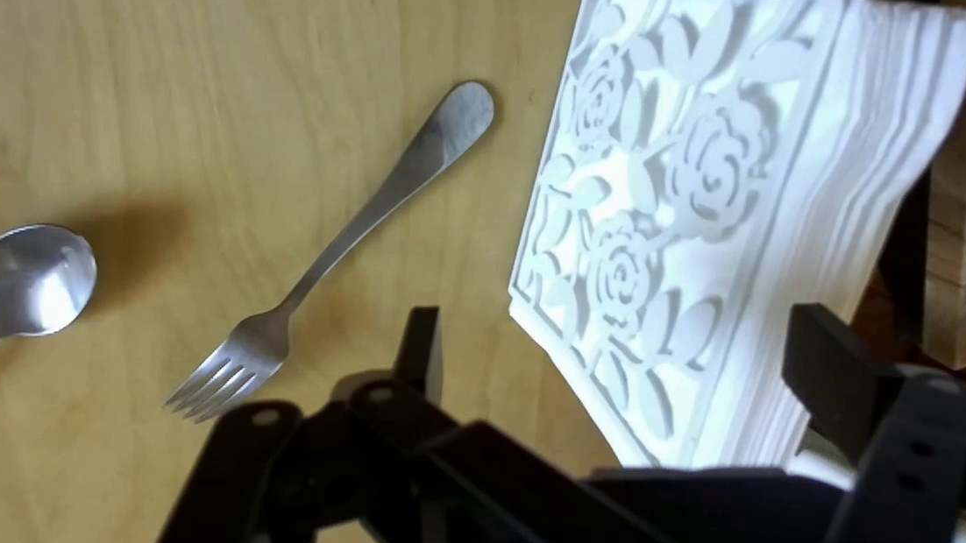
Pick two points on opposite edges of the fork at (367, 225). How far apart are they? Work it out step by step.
Actual size ~ 20.6 cm
Opposite edges: (192, 417), (488, 94)
Size in the image = sqrt((488 - 192)**2 + (417 - 94)**2) = 438 px
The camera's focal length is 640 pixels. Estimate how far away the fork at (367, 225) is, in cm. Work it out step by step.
Distance = focal length * actual size / size in the image = 640 * 20.6 / 438 = 30.1 cm
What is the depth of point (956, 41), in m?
0.144
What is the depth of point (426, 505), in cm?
9.5
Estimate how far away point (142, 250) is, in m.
0.274
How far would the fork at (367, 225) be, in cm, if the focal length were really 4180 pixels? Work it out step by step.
Distance = focal length * actual size / size in the image = 4180 * 20.6 / 438 = 196.6 cm
